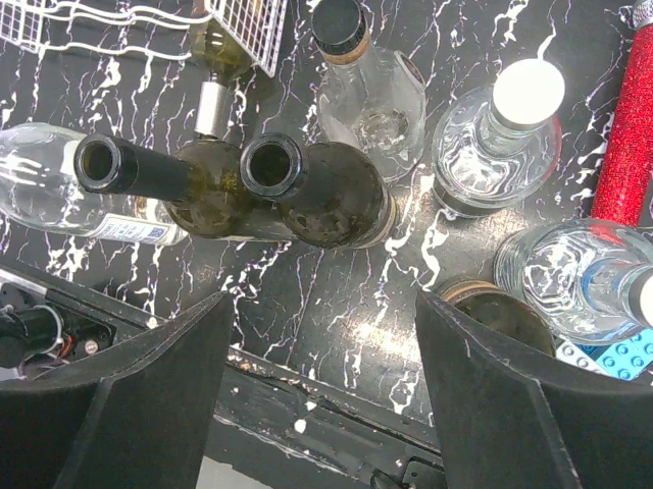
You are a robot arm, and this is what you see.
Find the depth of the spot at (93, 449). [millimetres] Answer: Depth: 61mm.
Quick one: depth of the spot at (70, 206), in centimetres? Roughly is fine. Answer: Roughly 32cm from the viewpoint.
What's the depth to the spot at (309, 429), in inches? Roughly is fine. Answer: Its depth is about 19in.
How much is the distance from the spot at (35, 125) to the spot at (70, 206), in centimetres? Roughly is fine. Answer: approx 7cm
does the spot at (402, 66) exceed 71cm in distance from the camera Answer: no
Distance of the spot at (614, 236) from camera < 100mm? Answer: no
